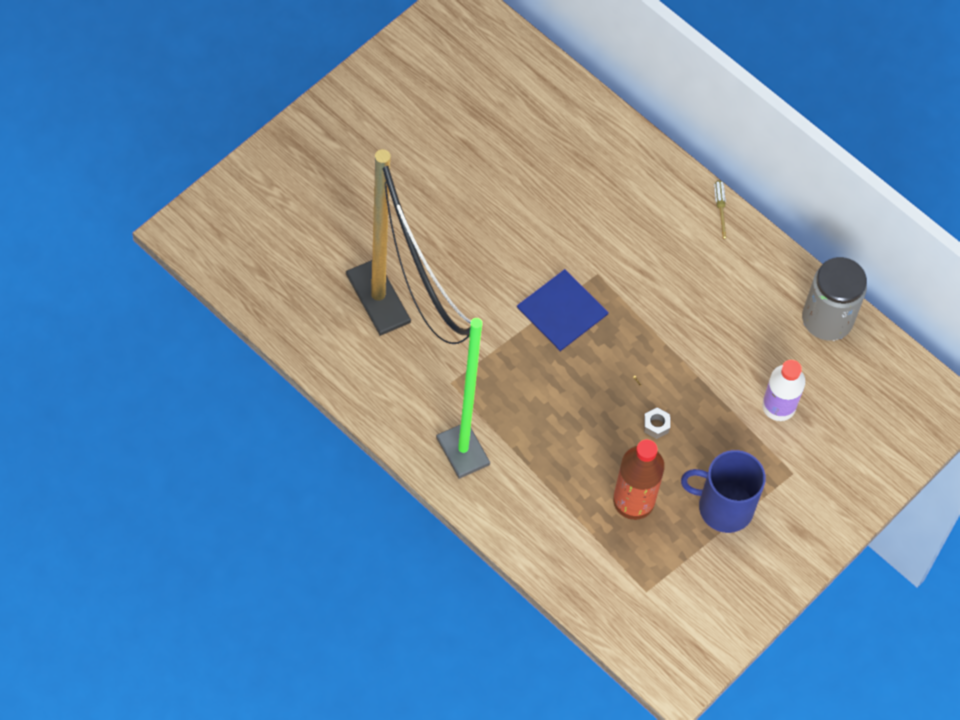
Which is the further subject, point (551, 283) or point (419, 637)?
point (419, 637)

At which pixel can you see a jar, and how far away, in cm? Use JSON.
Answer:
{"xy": [834, 298], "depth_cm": 396.0}

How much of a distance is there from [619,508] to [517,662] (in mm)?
834

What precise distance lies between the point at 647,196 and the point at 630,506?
1.913ft

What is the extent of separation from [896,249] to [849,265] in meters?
0.099

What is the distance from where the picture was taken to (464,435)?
3884mm

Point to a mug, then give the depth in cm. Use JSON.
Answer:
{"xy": [729, 490], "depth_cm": 394.3}

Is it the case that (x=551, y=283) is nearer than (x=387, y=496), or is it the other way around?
(x=551, y=283)

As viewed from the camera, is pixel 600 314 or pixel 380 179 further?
pixel 600 314

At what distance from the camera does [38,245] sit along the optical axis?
5.008 meters

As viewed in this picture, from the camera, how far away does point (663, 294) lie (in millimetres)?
4102

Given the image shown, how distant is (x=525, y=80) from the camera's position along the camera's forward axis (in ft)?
14.033

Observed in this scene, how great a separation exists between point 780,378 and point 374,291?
0.654 m

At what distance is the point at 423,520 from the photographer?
4.780 m

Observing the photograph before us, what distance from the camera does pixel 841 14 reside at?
17.589ft

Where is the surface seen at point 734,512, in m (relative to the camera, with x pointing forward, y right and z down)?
(3.845, 0.385, 0.231)

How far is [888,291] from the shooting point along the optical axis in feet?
13.575

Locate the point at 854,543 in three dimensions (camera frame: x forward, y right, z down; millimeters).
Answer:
(3918, 577, 283)

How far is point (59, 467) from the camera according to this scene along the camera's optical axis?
4792 mm
